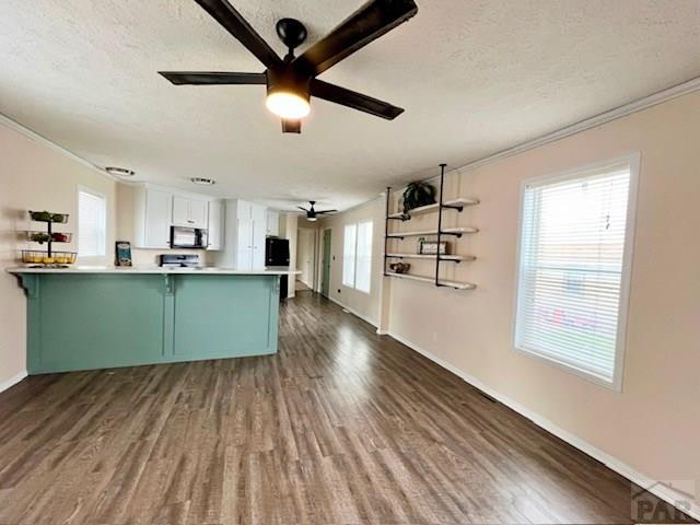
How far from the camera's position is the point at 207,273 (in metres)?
3.65

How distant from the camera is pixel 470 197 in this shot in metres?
3.48

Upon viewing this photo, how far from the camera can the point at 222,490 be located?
1764 mm

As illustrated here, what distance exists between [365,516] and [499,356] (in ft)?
6.63

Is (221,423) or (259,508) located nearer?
(259,508)

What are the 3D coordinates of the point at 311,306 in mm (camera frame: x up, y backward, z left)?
(-1068, -7551, 936)

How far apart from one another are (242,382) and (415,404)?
68.5 inches

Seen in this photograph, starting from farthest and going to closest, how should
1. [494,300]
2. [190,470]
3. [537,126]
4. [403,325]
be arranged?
[403,325]
[494,300]
[537,126]
[190,470]

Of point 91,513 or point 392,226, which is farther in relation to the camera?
point 392,226

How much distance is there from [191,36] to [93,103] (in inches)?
51.6

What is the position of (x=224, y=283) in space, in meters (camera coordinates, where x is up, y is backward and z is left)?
(-0.26, -3.85, 1.54)

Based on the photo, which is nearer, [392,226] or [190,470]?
[190,470]

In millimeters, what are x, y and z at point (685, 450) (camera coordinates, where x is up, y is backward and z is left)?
(-1051, -1754, -1878)

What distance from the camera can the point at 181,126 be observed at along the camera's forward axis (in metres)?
2.66

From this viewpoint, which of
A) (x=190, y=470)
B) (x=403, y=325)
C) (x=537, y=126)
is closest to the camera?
(x=190, y=470)

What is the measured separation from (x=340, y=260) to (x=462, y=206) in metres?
4.82

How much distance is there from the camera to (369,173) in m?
4.00

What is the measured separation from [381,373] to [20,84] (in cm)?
382

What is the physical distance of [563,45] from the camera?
1.48 metres

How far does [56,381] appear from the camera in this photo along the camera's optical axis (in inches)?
120

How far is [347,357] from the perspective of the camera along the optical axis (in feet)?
13.4

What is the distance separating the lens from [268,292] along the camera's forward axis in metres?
4.05

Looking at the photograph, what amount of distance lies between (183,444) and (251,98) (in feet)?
7.93
